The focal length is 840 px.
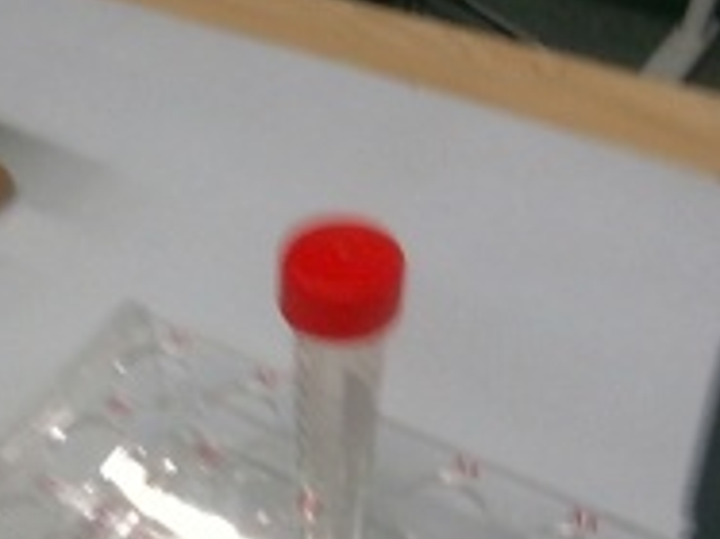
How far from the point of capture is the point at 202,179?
35.6cm

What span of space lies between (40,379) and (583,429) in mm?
178

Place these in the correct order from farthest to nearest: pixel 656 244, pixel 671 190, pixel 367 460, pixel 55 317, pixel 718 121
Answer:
pixel 718 121, pixel 671 190, pixel 656 244, pixel 55 317, pixel 367 460

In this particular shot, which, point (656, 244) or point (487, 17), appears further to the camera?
point (487, 17)

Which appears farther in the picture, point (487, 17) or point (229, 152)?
point (487, 17)

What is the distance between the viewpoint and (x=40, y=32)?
1.457 ft

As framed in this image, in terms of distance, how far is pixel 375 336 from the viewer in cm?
13.9

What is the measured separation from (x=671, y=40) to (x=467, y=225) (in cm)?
143.7

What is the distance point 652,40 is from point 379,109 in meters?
1.448

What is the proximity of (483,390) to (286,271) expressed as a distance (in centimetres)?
15.8

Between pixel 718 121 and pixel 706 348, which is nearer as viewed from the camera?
pixel 706 348

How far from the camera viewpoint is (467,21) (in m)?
1.745

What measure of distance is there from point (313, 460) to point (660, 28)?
1.739m

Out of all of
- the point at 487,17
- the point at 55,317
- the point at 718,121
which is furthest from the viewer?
the point at 487,17

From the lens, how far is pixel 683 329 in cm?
30.7

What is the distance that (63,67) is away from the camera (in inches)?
16.55

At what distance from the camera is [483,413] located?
0.900 ft

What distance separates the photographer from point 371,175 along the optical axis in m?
0.364

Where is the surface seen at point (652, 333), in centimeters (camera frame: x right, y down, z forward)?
(9.8, 2.2, 30.5)

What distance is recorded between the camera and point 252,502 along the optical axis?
0.168m

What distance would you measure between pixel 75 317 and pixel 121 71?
17.2cm

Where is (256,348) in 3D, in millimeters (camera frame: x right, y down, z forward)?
(-37, 28, 289)

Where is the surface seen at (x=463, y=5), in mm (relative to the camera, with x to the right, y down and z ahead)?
(200, -532, 1791)
